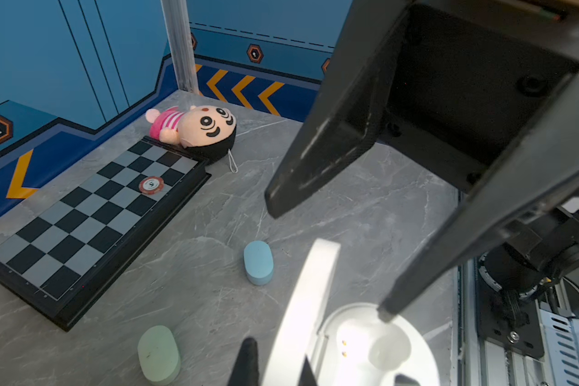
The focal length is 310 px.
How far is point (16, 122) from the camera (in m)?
0.534
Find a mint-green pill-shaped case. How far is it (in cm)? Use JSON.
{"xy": [158, 355], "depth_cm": 34.5}
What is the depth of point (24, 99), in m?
0.535
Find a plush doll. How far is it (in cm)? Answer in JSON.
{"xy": [195, 128], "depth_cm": 56.4}
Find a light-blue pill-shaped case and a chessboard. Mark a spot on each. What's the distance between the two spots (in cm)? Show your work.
Light-blue pill-shaped case: pixel (259, 262), depth: about 43.2 cm
Chessboard: pixel (91, 228), depth: about 45.7 cm
Offset across the image: about 25.3 cm
Depth offset = 45.7 - 43.2 = 2.5 cm
Distance = sqrt(offset across the image^2 + depth offset^2) = sqrt(25.3^2 + 2.5^2) = 25.4 cm
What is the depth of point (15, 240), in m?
0.439
